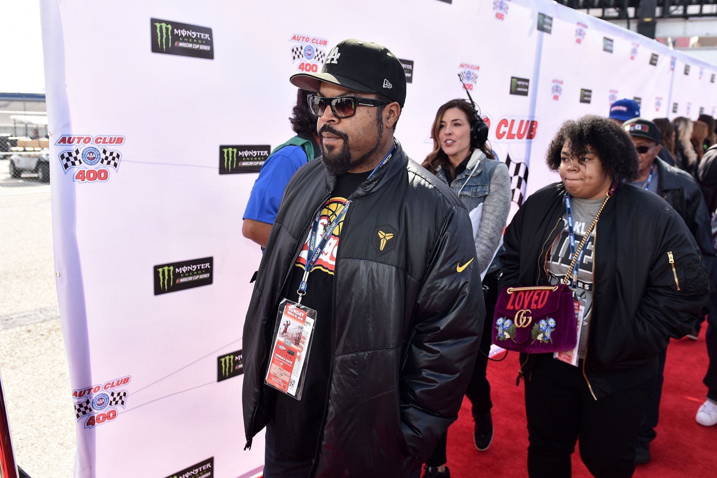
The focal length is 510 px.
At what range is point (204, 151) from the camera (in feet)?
8.05

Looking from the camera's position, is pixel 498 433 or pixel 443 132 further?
pixel 498 433

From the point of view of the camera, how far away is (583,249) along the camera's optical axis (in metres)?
2.10

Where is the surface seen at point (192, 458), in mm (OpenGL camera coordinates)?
(-857, -1138, -2637)

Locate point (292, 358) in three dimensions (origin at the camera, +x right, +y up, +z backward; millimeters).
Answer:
(-198, -363, -1541)

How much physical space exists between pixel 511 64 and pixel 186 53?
9.57ft

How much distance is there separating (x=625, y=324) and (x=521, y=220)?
2.09ft

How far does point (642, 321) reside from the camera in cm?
202

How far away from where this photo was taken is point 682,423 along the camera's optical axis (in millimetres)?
3453

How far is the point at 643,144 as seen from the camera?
2.92m

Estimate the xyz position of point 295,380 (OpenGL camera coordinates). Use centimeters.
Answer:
(-19, -42, -153)

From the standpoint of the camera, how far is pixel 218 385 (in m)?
2.71

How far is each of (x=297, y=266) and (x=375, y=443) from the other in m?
0.57

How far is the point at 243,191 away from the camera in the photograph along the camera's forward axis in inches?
105

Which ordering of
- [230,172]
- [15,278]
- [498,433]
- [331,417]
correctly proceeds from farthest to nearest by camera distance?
[15,278] → [498,433] → [230,172] → [331,417]

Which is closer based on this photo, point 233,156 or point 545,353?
point 545,353

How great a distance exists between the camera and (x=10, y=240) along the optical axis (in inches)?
292

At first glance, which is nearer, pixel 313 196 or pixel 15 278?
pixel 313 196

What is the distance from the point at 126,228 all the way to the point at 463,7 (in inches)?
112

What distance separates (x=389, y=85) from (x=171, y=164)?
1.26 metres

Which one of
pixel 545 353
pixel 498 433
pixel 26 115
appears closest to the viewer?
pixel 545 353

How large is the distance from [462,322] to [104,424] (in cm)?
174

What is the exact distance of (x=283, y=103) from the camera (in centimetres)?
276
